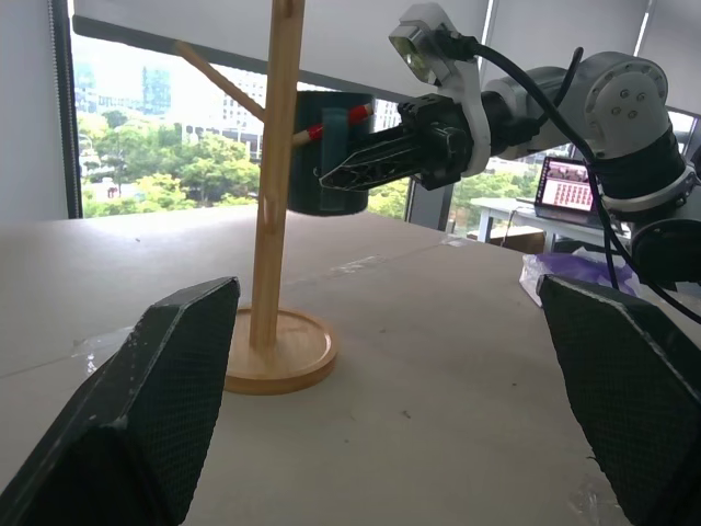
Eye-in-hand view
Question: Work out which of point (145, 224) and point (586, 256) is closer to the camera.
Options: point (145, 224) | point (586, 256)
Answer: point (586, 256)

Question: Let me know whether point (620, 100) is farther from the camera than 40 centimeters.
Options: Yes | No
Answer: No

Question: In terms of distance from the camera, by what margin does point (390, 277) exceed point (325, 180)?
Options: 50.3 centimeters | 25.3 centimeters
Answer: 25.3 centimeters

Question: So how far away from us is point (365, 321) in this picture?
Options: 163.0 centimeters | 42.4 centimeters | 83.2 centimeters
Answer: 42.4 centimeters

Question: Point (685, 221) is how far from the camera?
Options: 65.6 centimeters | 34.0 centimeters | 126.5 centimeters
Answer: 34.0 centimeters

